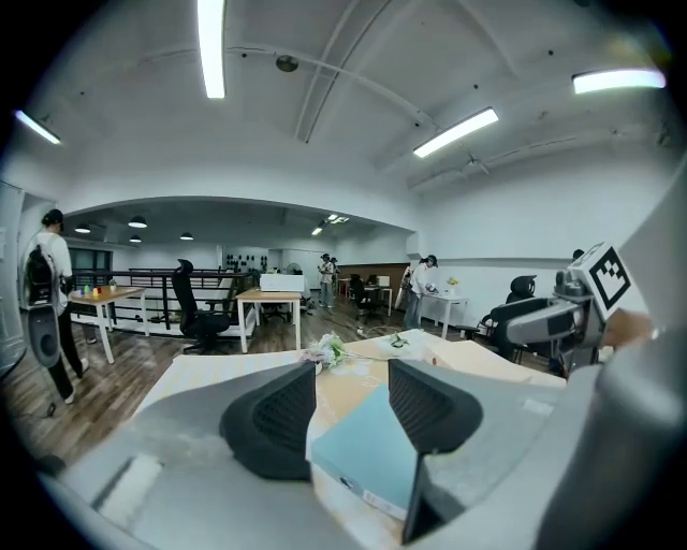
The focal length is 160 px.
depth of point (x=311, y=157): 2.37 m
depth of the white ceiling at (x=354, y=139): 2.30 m
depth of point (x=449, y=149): 2.06 m
